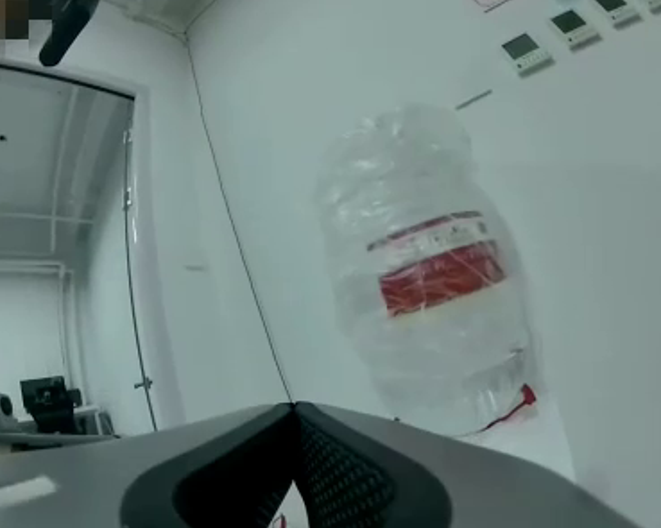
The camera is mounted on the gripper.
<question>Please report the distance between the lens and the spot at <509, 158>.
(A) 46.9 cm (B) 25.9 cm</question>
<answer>A</answer>
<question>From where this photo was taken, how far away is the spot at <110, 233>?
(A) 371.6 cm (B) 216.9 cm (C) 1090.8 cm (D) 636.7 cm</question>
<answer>B</answer>
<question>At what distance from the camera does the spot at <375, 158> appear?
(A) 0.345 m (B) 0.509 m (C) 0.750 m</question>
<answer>A</answer>
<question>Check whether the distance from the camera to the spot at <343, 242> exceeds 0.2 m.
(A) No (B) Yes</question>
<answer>B</answer>
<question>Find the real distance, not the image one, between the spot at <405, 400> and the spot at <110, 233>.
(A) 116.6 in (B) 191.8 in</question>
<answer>A</answer>
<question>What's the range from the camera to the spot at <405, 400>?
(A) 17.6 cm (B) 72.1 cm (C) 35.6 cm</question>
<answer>C</answer>
